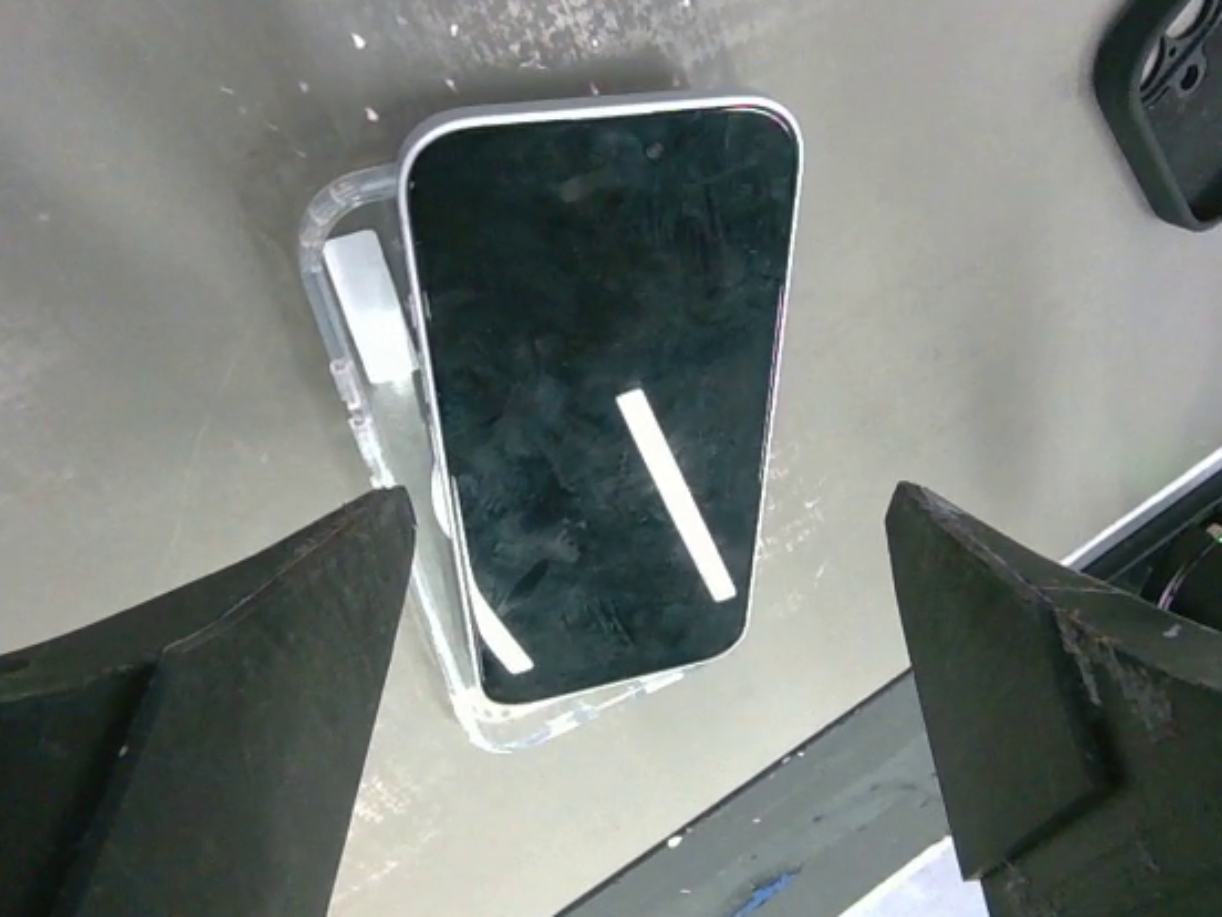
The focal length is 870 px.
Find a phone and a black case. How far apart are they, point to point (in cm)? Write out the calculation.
Phone: at (596, 246), depth ≈ 15.3 cm
Black case: at (1200, 125), depth ≈ 23.3 cm
Gap across the image ≈ 16.7 cm
Depth gap = 23.3 − 15.3 = 8.0 cm
Distance = √(gap across the image² + depth gap²) = √(16.7² + 8.0²) = 18.5 cm
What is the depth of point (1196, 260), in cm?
26.6
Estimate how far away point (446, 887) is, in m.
0.253
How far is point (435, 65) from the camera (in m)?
0.149
